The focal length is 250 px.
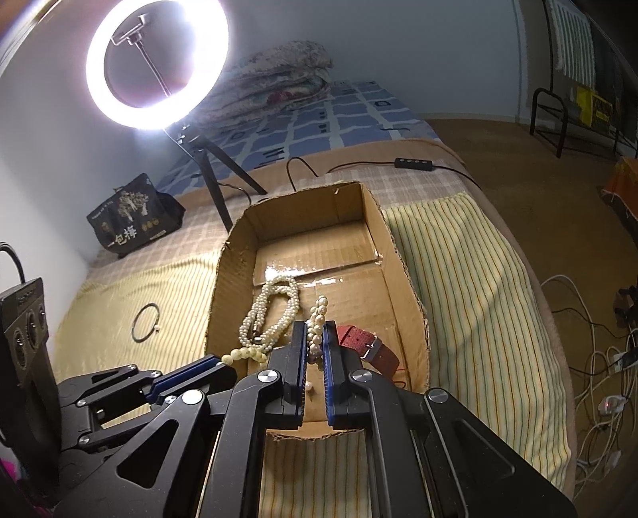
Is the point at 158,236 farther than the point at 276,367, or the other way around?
the point at 158,236

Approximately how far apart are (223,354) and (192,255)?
24.2cm

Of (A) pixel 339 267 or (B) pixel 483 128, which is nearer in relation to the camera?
(A) pixel 339 267

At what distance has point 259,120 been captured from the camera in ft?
3.063

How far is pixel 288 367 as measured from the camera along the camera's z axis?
0.277 ft

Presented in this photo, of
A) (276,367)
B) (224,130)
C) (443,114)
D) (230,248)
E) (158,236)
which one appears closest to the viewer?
(276,367)

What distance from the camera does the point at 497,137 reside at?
1.022m

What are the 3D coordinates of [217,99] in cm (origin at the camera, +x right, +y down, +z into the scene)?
(-43.1, -74.3, 85.0)

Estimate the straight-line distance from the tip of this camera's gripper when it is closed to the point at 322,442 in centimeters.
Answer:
12.4

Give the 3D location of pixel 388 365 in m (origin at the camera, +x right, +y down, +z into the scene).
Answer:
(0.052, 0.070, 0.156)

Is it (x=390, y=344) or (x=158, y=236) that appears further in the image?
(x=158, y=236)

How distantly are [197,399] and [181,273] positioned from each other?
35.0cm

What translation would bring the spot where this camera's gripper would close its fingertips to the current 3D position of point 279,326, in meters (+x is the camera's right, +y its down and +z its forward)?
(-0.035, 0.024, 0.107)

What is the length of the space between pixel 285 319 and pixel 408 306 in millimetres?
119

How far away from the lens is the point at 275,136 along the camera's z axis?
0.730 meters

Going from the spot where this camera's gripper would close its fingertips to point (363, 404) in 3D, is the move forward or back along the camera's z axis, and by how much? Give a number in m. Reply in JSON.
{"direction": "back", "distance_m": 0.059}

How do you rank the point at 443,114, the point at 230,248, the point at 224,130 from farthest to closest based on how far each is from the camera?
1. the point at 443,114
2. the point at 224,130
3. the point at 230,248

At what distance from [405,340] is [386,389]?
13.9 cm

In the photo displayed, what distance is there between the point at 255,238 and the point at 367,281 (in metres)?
0.167

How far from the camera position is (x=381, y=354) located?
0.510 feet

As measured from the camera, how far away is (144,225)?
0.439 metres

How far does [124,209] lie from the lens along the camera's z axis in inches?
16.05

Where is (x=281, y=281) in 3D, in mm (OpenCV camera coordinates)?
(-39, 20, 288)

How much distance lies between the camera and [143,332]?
0.306 meters

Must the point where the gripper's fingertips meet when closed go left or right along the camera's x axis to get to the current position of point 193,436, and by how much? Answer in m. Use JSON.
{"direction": "left", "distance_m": 0.034}

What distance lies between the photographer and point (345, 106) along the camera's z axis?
0.803 meters

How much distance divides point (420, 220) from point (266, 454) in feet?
1.045
